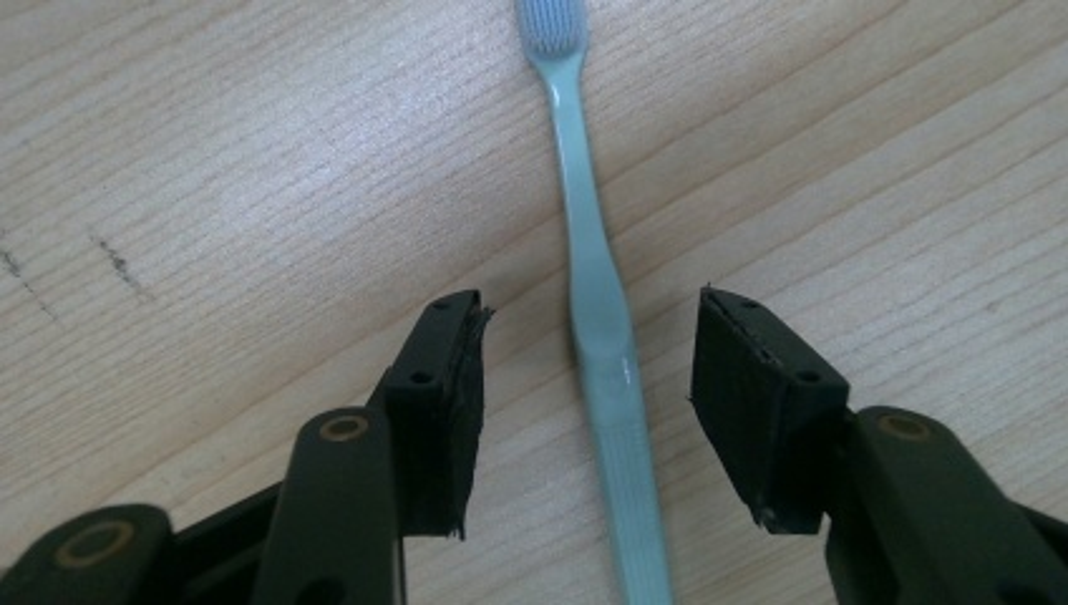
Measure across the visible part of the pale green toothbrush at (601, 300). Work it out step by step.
Physical size ≈ 1.2 cm
Endpoints: (569, 306), (624, 296)
Size in the image = √((624 - 569)² + (306 - 296)²) = 56 px
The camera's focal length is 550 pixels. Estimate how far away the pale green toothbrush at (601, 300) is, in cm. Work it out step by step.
Distance = focal length × physical size / size in the image = 550 × 1.2 / 56 = 11.8 cm
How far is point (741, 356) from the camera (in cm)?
8.0
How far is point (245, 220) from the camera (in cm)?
11.5
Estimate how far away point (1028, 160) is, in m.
0.110
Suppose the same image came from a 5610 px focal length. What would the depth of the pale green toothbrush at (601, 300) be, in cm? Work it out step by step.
Distance = focal length × physical size / size in the image = 5610 × 1.2 / 56 = 120.2 cm
